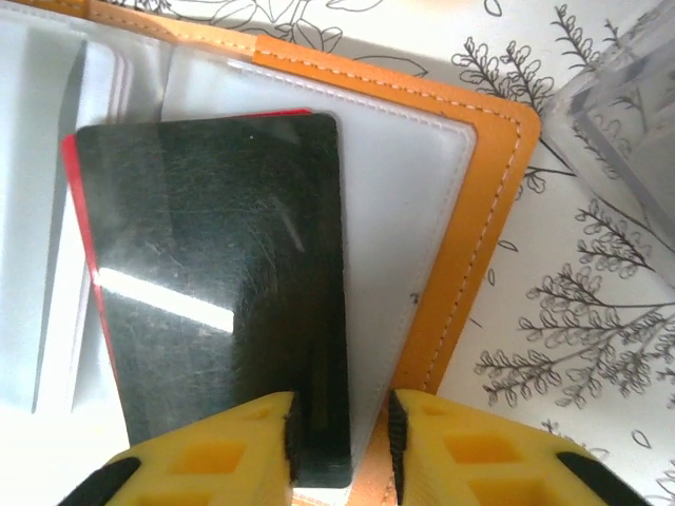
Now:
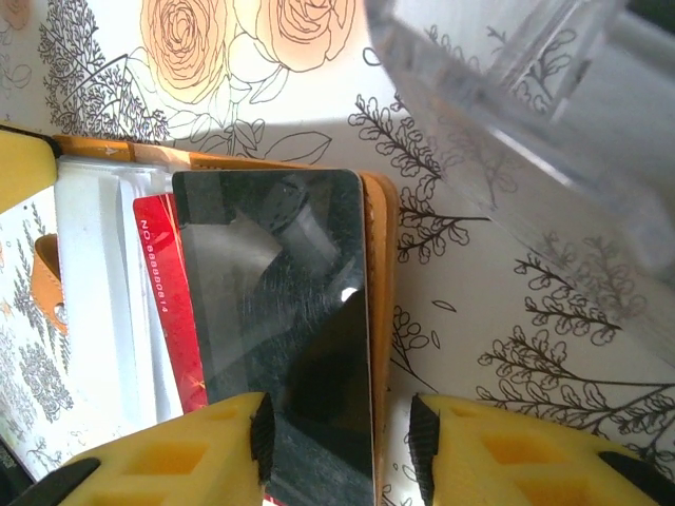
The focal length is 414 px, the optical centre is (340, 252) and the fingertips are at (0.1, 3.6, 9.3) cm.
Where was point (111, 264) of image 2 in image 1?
[21, 164]
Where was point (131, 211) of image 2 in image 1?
[106, 89]
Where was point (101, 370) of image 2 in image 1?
out of view
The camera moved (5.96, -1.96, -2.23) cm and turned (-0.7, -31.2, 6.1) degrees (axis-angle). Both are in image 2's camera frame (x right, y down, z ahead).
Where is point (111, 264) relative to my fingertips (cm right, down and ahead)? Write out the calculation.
Match in image 1: (21, 164)
Lens distortion: small
With the camera's turn undone = (21, 164) rotated by (0.7, 31.2, -6.1) degrees = (287, 194)
Shift in x = 287 - 111 = 176 px
Pixels from centre = 287 - 340 = -53 px
Depth = (focal length × move right - pixels from centre × move ahead) / shift = (414 × 5.96 - (-53) × (-2.23)) / 176 = (2467.44 - 118.19) / 176 = 2349.25 / 176 = 13.3 cm
Right of the camera = (x - centre x) × depth / focal length = (111 - 340) × 13.3 / 414 = -7.4 cm
Down from the camera = (y - centre y) × depth / focal length = (264 - 252) × 13.3 / 414 = 0.4 cm
From the fingertips = (right, down, depth) - fingertips = (-7.4, 0.4, 13.3) - (0.1, 3.6, 9.3) = (-7.5, -3.2, 4.0) cm
Between the fingers? no
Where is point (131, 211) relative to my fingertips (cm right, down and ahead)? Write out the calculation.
Match in image 1: (106, 89)
Lens distortion: small
With the camera's turn undone = (106, 89) rotated by (0.7, 31.2, -6.1) degrees = (338, 117)
Shift in x = 338 - 131 = 207 px
Pixels from centre = 338 - 340 = -2 px
Depth = (focal length × move right - pixels from centre × move ahead) / shift = (414 × 5.96 - (-2) × (-2.23)) / 207 = (2467.44 - 4.46) / 207 = 2462.98 / 207 = 11.9 cm
Right of the camera = (x - centre x) × depth / focal length = (131 - 340) × 11.9 / 414 = -6.0 cm
Down from the camera = (y - centre y) × depth / focal length = (211 - 252) × 11.9 / 414 = -1.2 cm
From the fingertips = (right, down, depth) - fingertips = (-6.0, -1.2, 11.9) - (0.1, 3.6, 9.3) = (-6.1, -4.8, 2.6) cm
Between the fingers? no
